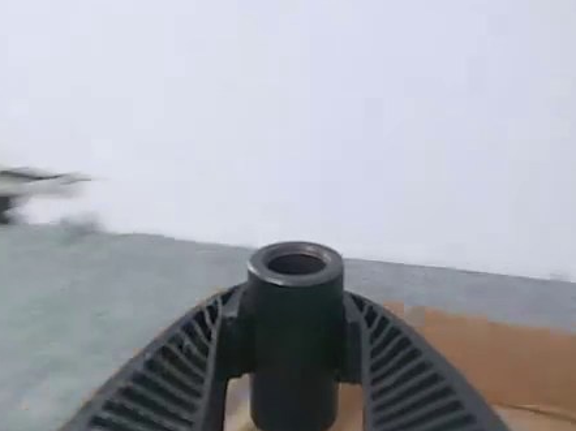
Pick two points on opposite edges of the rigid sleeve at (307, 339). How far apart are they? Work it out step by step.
Physical size: about 1.8 cm
Edges: (253, 341), (346, 338)
Size in the image = sqrt((346 - 253)^2 + (341 - 338)^2) = 93 px
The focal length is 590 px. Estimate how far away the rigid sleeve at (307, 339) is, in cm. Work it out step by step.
Distance = focal length * physical size / size in the image = 590 * 1.8 / 93 = 11.4 cm
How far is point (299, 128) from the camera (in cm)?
40.1
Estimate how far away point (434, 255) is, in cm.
39.7
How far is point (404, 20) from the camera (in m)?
0.360
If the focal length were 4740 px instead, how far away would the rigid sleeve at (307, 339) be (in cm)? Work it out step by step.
Distance = focal length * physical size / size in the image = 4740 * 1.8 / 93 = 91.7 cm
